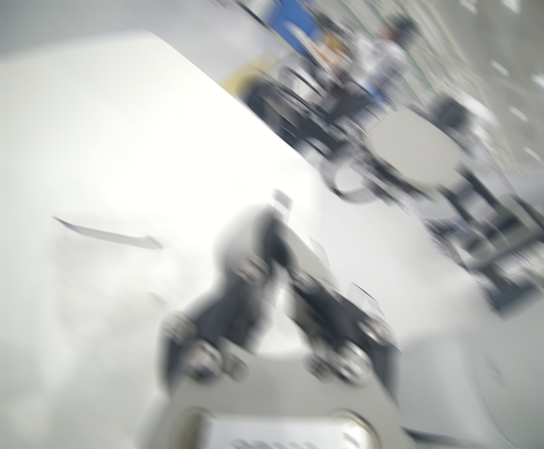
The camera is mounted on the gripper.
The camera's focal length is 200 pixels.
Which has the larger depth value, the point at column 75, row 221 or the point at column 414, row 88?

point at column 414, row 88

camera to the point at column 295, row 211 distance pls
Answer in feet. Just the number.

1.6

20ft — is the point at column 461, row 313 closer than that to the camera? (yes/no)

Yes

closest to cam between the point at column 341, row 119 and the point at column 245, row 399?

point at column 245, row 399

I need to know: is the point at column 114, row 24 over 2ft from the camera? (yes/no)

Yes

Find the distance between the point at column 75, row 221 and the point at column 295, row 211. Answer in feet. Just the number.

1.3

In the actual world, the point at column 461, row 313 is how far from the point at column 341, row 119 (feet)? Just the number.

13.1

